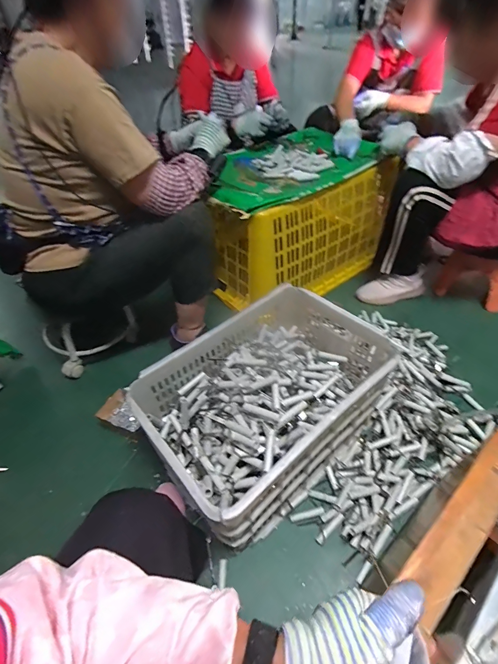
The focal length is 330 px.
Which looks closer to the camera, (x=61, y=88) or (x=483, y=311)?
(x=61, y=88)

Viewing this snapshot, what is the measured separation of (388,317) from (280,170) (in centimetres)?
66.4

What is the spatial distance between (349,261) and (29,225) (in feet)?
3.642

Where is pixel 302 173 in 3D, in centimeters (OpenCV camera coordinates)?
(18.9, -55.5, 116.1)

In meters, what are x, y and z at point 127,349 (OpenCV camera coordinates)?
(-0.428, 0.063, 1.168)

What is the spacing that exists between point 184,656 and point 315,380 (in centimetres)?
61.7

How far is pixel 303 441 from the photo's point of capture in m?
0.588

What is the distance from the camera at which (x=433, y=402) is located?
34.59 inches

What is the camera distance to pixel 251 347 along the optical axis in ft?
2.771

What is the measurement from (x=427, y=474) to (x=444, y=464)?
0.194ft

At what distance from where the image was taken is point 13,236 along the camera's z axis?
31.75 inches

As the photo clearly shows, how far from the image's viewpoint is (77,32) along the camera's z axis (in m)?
0.762

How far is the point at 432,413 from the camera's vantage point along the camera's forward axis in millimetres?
855

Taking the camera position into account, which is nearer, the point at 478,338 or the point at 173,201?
the point at 173,201

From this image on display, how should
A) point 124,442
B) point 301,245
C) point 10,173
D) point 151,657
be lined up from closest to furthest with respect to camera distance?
point 151,657 → point 10,173 → point 124,442 → point 301,245

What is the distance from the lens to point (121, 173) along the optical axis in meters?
0.733

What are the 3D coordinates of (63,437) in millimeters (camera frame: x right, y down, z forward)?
(-525, 300, 941)

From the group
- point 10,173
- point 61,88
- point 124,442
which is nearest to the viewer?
point 61,88

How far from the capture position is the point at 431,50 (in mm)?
1408

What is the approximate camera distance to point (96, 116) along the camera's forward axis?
2.206ft

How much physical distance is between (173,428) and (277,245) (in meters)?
0.645

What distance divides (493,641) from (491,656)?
0.015 meters

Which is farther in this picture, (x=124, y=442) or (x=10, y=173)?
(x=124, y=442)
